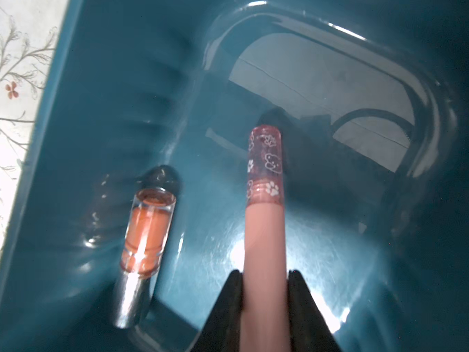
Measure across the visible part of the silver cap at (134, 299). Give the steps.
True span ≈ 2.0 cm
Opposite edges: (113, 295), (149, 302)
Span in the image = √((149 − 113)² + (302 − 295)²) = 37 px
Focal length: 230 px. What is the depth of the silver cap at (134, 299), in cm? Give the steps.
Distance = focal length × true span ÷ span in the image = 230 × 2.0 ÷ 37 = 12.4 cm
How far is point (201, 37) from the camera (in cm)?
12.1
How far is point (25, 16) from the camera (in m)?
0.16
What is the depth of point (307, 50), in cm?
11.9
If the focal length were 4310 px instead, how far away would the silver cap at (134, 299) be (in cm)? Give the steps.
Distance = focal length × true span ÷ span in the image = 4310 × 2.0 ÷ 37 = 233.0 cm
